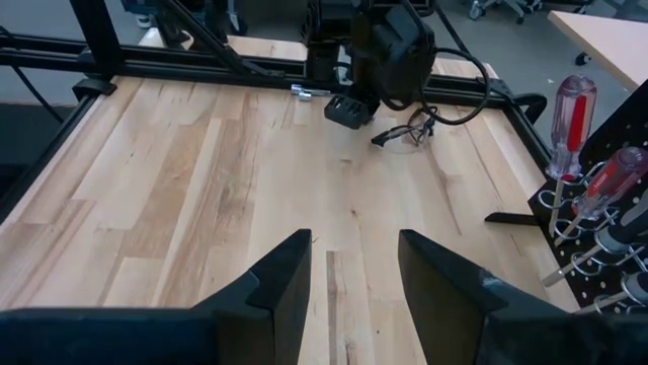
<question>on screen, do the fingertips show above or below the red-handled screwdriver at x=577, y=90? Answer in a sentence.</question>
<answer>In the camera image, the fingertips are below the red-handled screwdriver at x=577, y=90.</answer>
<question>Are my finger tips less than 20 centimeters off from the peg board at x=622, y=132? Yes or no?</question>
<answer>No</answer>
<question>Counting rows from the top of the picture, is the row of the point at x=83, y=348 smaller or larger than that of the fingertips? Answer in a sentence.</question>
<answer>The row number is larger for the point at x=83, y=348.</answer>
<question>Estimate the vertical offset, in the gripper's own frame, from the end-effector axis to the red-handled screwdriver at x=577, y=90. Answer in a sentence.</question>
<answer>The gripper should go 3.3 centimeters up.</answer>
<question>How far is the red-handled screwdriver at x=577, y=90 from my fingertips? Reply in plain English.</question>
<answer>Distance from the fingertips to the red-handled screwdriver at x=577, y=90: 28.2 centimeters.</answer>
